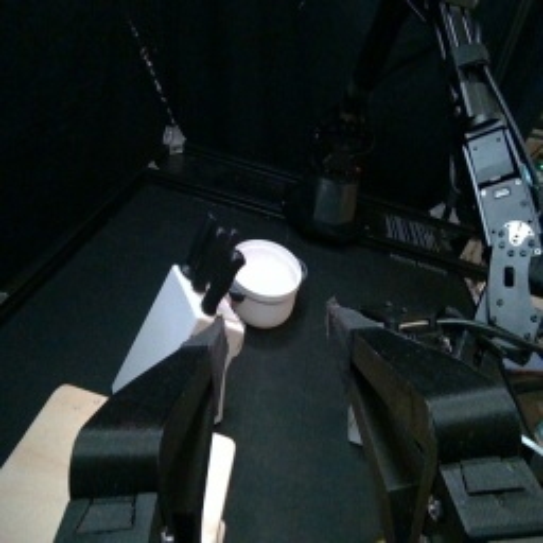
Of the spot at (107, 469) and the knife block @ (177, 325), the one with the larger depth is the knife block @ (177, 325).
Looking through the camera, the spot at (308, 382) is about 0.466 m away.
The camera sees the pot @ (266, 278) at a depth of 0.519 m.
